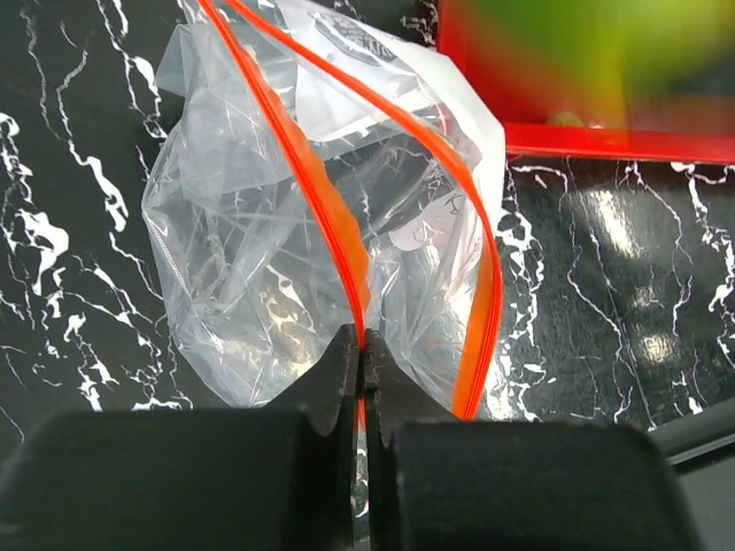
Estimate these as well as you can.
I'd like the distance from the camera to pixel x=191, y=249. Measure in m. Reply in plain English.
The range from the camera to pixel x=191, y=249 is 0.194 m.
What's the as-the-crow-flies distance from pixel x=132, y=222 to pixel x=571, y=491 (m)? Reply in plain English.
The real-world distance between pixel x=132, y=222 and pixel x=571, y=491 is approximately 0.328 m.
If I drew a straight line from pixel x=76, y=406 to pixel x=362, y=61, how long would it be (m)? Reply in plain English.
The Euclidean distance from pixel x=76, y=406 to pixel x=362, y=61 measures 0.316 m.
